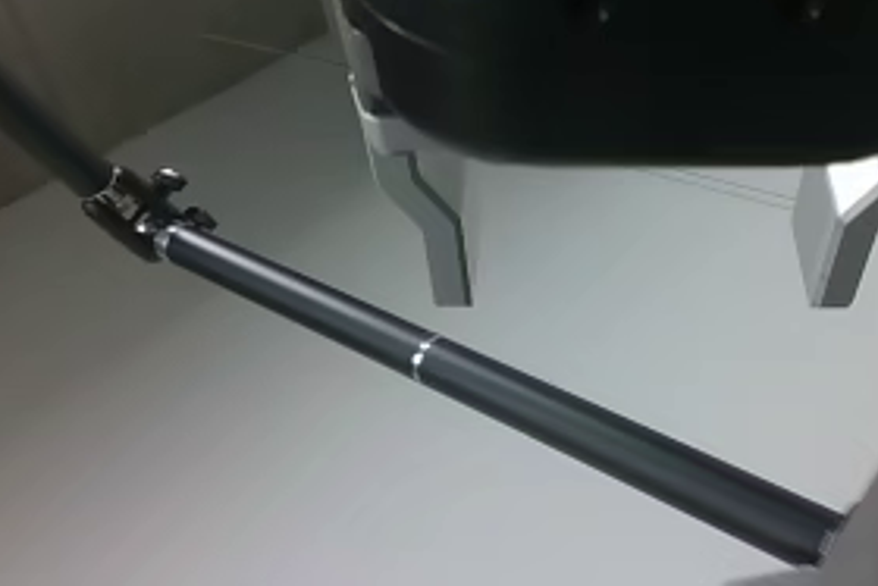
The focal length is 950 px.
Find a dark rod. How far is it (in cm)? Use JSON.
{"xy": [707, 487], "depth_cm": 44.5}
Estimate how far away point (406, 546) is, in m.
1.30
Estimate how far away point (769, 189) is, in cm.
178.7
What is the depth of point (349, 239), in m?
1.85
